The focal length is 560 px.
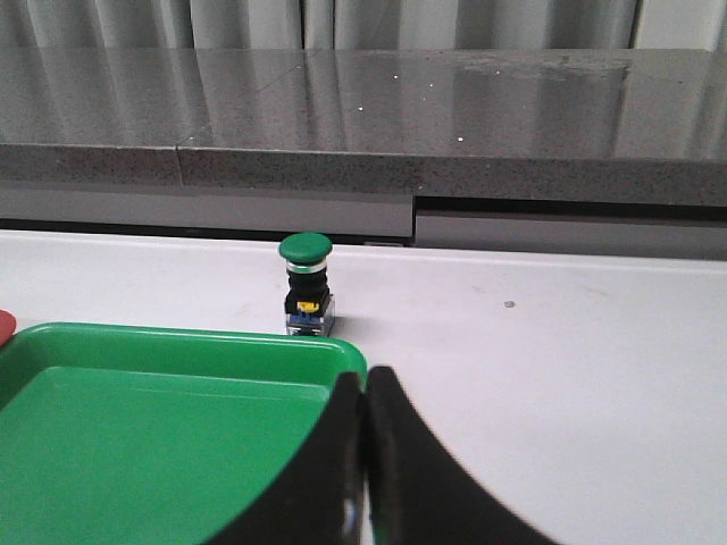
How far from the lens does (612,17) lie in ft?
3.30

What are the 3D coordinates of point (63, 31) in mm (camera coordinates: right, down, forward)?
(-566, -435, 1077)

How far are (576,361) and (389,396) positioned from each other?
13.27 inches

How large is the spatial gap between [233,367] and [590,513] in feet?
0.76

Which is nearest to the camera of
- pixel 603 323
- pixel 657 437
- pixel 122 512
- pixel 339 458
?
pixel 339 458

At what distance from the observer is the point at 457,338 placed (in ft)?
1.39

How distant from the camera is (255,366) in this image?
1.252 feet

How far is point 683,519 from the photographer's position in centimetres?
28.7

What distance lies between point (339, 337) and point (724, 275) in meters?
0.35

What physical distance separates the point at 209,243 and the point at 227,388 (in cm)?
22.8

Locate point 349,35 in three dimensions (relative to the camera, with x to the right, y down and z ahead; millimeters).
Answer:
(-19, -411, 1033)

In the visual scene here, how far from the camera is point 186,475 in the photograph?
315mm

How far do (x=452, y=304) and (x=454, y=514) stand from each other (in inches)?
15.85

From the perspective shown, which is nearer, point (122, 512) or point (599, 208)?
point (122, 512)

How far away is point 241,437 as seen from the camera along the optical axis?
13.36 inches

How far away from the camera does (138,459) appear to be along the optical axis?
12.85 inches

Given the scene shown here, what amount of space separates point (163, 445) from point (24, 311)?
222 mm

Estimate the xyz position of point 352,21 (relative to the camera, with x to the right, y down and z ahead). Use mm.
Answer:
(-13, -432, 1020)

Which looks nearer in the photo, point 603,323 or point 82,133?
point 603,323

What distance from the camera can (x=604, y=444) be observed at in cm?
33.2

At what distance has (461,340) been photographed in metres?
0.42

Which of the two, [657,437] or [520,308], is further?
[520,308]

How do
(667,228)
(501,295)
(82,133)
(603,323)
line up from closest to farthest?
1. (603,323)
2. (501,295)
3. (667,228)
4. (82,133)
